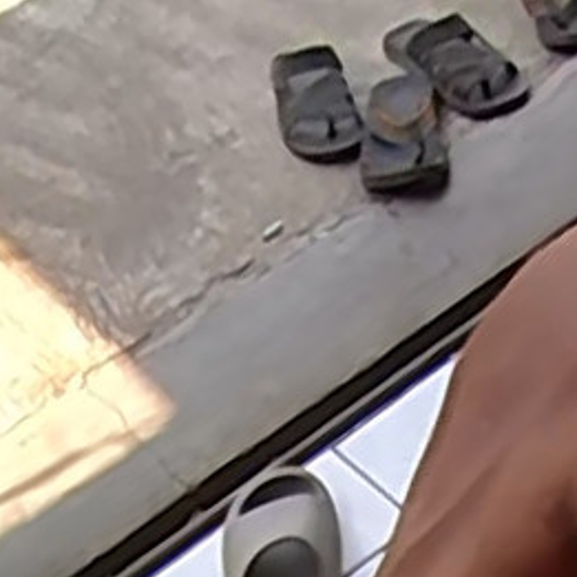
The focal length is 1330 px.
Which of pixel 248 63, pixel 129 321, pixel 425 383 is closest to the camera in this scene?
pixel 425 383

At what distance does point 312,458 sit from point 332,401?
10.0cm

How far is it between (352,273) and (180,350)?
0.716 feet

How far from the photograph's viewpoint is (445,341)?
4.733 feet

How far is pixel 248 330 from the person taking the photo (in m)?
1.509

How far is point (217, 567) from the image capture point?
1253mm

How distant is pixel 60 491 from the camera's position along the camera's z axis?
1374 millimetres

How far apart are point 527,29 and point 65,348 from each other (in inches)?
31.19

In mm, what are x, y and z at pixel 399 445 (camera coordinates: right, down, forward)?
(110, 156, 1324)

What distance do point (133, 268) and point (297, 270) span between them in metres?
0.215

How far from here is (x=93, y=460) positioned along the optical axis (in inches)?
55.01

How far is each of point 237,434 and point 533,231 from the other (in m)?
0.431

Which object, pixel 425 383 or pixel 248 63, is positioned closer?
pixel 425 383

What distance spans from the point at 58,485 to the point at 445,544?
117.9 cm

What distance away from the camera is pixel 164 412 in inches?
56.48

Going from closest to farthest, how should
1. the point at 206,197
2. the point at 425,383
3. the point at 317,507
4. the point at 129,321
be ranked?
the point at 317,507, the point at 425,383, the point at 129,321, the point at 206,197

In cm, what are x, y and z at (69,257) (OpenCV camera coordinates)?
(-27.2, -3.7, 169.7)

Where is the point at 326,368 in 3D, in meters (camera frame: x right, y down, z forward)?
(0.041, 0.086, 1.444)

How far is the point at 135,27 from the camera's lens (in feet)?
6.845

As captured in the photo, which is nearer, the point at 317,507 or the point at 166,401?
the point at 317,507

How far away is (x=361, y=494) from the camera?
4.265 ft

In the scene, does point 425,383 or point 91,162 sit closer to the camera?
point 425,383

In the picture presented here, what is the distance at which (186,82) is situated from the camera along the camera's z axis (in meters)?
1.952
